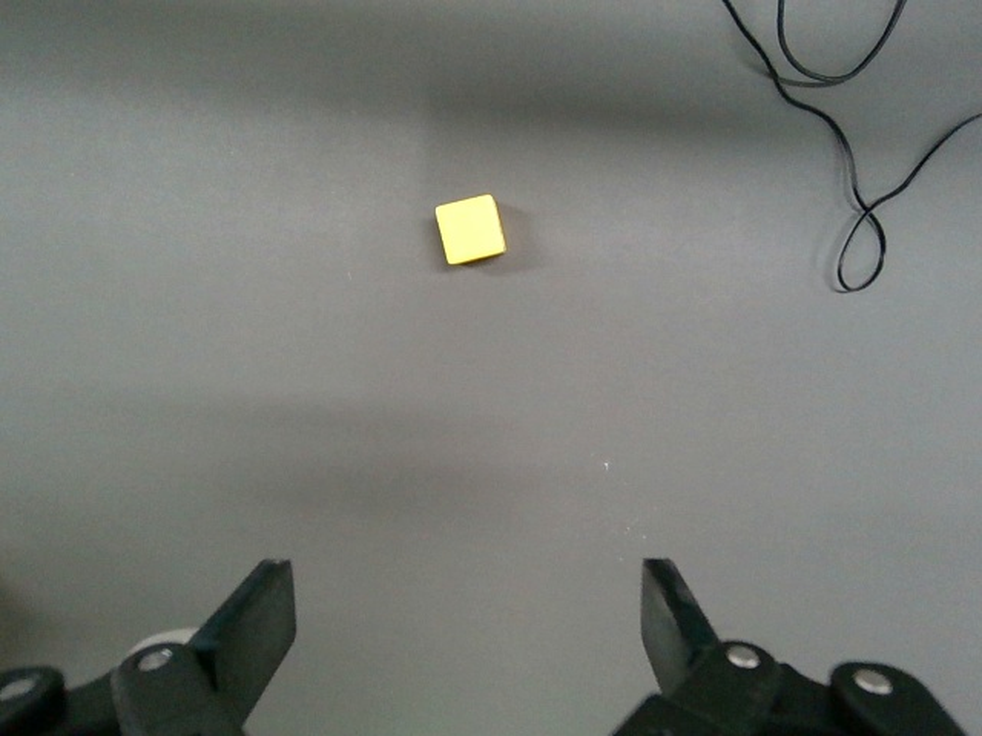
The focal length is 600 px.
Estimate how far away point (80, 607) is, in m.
0.651
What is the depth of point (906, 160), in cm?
52.4
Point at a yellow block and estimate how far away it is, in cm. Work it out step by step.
Location: (468, 223)
Edge pixels: (463, 199), (477, 257)
Apparent size = sqrt((477 - 463)^2 + (257 - 199)^2) = 60 px
Real size ≈ 5.0 cm
Depth = focal length * real size / apparent size = 600 * 5.0 / 60 = 50.0 cm
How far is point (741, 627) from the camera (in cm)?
60.9
